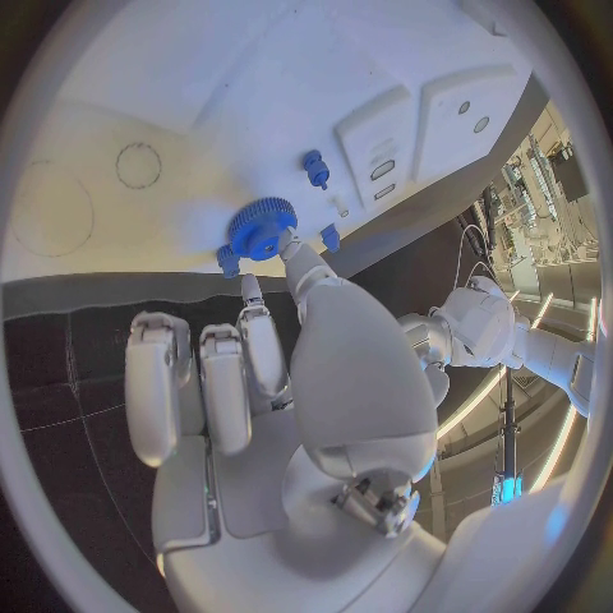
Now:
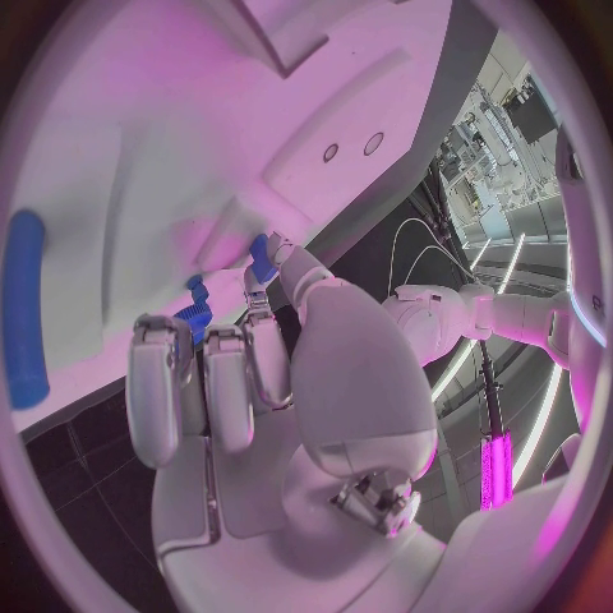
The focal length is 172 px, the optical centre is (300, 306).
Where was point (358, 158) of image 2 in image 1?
[467, 132]
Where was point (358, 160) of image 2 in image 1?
[466, 133]
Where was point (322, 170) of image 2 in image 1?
[451, 121]
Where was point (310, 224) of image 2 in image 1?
[409, 179]
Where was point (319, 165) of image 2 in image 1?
[453, 114]
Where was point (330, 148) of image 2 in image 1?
[463, 104]
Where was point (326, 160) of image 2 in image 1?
[457, 113]
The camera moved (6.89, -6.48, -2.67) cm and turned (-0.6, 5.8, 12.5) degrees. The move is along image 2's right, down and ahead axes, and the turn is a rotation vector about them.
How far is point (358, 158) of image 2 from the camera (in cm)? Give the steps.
Match in image 1: (467, 132)
Lens distortion: too large to triangulate
Depth by eye ≈ 12.3 cm
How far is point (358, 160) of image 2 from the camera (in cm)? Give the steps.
Match in image 1: (466, 133)
Lens distortion: too large to triangulate
Depth by eye ≈ 12.5 cm
